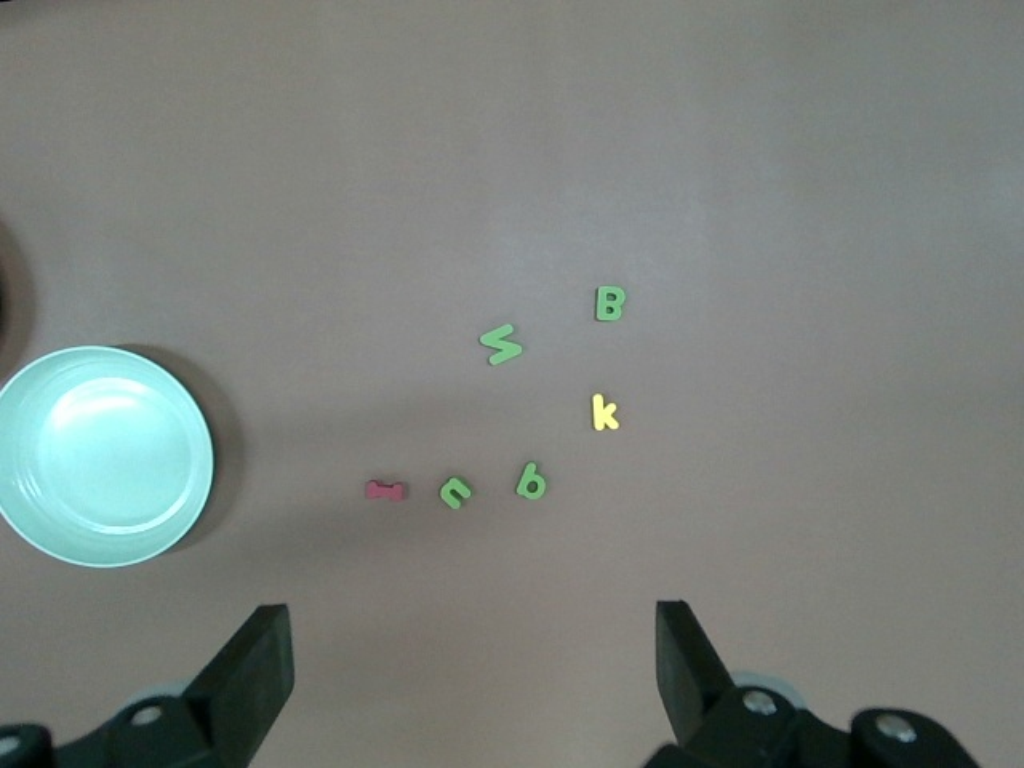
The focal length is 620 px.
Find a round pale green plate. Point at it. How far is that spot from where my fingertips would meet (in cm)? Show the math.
Where the fingertips would meet: pixel (474, 612), depth: about 16.4 cm
Round pale green plate: pixel (104, 439), depth: about 56.0 cm
Ahead = object depth - fingertip depth = 56.0 - 16.4 = 39.6 cm
Right of the fingertips: about -36.4 cm
Down from the fingertips: about -1.2 cm
Straight-line distance = sqrt(ahead^2 + right^2 + down^2) = sqrt(39.6^2 + (-36.4)^2 + (-1.2)^2) = 53.8 cm
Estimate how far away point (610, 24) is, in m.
0.546
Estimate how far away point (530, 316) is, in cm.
56.8
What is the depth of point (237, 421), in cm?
56.7
